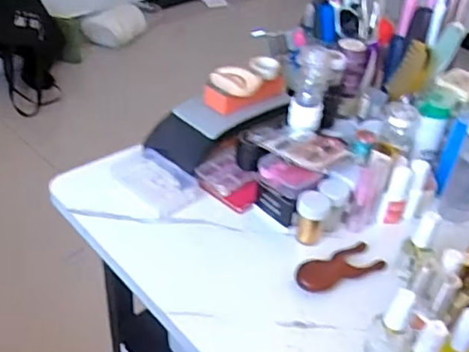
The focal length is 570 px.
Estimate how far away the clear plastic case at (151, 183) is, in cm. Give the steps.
Opposite edges: (128, 154), (187, 207)
Real size across the view ≈ 8.7 cm
Apparent size = √((187 − 128)² + (207 − 154)²) = 79 px
Depth = focal length × real size ÷ apparent size = 570 × 8.7 ÷ 79 = 62.8 cm
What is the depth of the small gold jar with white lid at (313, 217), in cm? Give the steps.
Opposite edges: (318, 191), (302, 244)
Real size across the view ≈ 5.6 cm
Apparent size = √((318 − 302)² + (244 − 191)²) = 55 px
Depth = focal length × real size ÷ apparent size = 570 × 5.6 ÷ 55 = 58.0 cm
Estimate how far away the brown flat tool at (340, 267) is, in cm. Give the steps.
Opposite edges: (302, 289), (383, 260)
Real size across the view ≈ 8.1 cm
Apparent size = √((383 − 302)² + (289 − 260)²) = 86 px
Depth = focal length × real size ÷ apparent size = 570 × 8.1 ÷ 86 = 53.7 cm
